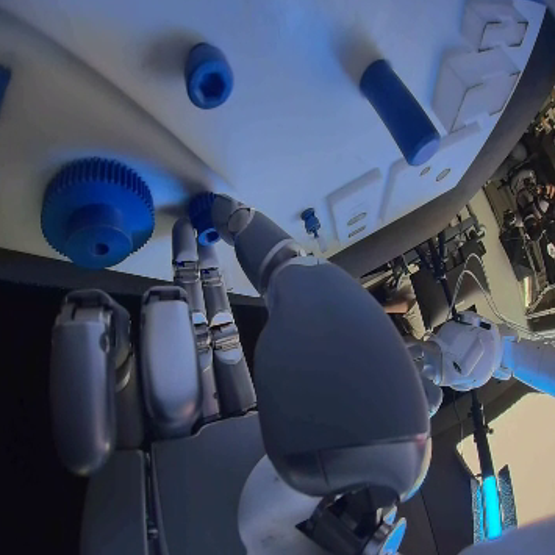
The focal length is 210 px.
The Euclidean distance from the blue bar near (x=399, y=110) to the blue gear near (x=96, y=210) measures 5.3 inches.
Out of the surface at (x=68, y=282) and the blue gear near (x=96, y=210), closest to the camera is the blue gear near (x=96, y=210).
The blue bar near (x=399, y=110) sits 2.7 inches from the camera.
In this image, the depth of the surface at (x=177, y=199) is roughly 4.5 inches.
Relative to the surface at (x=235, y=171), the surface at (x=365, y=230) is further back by 6.4 inches.
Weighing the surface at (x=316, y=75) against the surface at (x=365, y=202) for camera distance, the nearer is the surface at (x=316, y=75).
